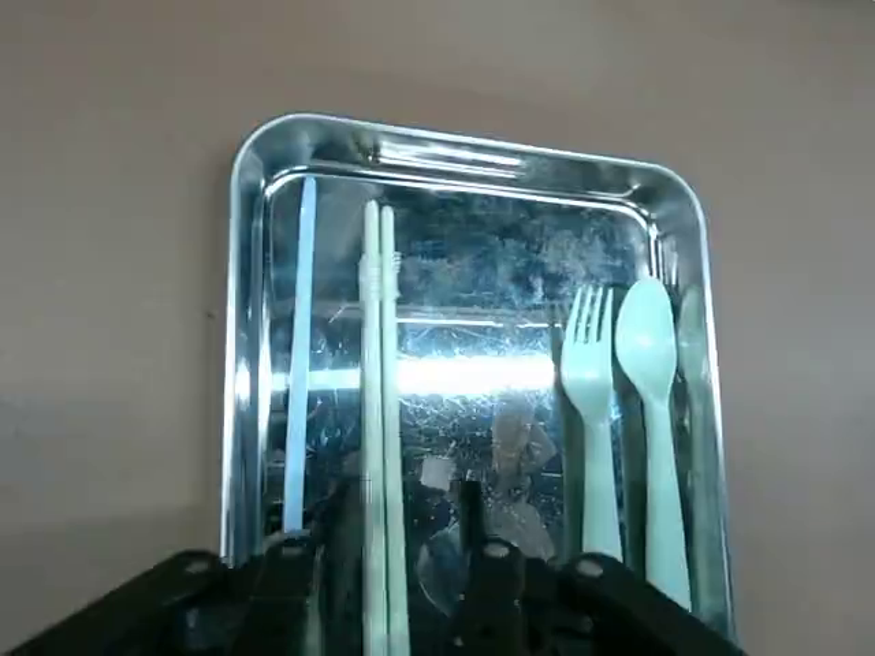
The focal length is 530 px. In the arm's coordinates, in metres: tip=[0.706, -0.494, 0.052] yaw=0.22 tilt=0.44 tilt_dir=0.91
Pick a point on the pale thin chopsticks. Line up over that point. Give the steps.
Pale thin chopsticks: at (379, 409)
Going straight down, the gripper lands at: (378, 487)
Gap right in the picture ≈ 0.000 m
Gap up in the picture ≈ 0.030 m
Picture right, in the arm's axes = (cos(yaw), sin(yaw)) = (cos(0.22), sin(0.22)) = (0.976, 0.218)
Picture up, in the arm's axes = (-sin(yaw), cos(yaw)) = (-0.218, 0.976)
Move = gap right × picture right + gap up × picture up = 0.000 × (0.976, 0.218) + 0.030 × (-0.218, 0.976) = (-0.007, 0.029) m
New position = tip + move = (0.706, -0.494) + (-0.007, 0.029) = (0.699, -0.465) m
Distance to move = √((-0.007)² + 0.029²) = 0.030 m
Lined up before moving (within 0.02 m)? 0.030 ≥ 0.02, so no
